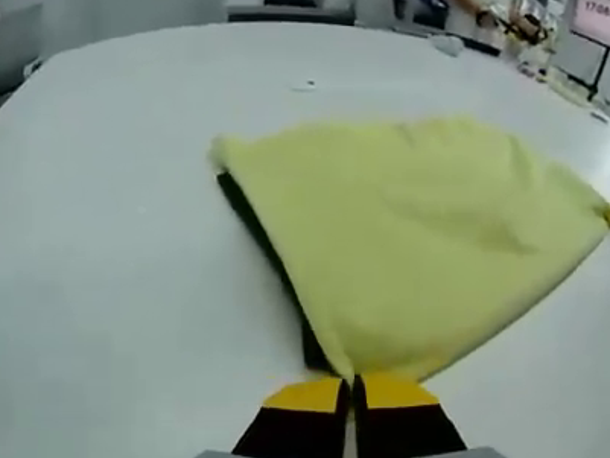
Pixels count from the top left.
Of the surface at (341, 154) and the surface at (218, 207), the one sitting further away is the surface at (341, 154).
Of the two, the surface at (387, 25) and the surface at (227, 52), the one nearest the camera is the surface at (227, 52).
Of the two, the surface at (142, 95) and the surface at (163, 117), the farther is the surface at (142, 95).
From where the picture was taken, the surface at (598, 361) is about 0.13m away.
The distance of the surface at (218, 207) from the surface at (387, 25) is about 2.26m.
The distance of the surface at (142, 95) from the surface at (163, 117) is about 0.09m.
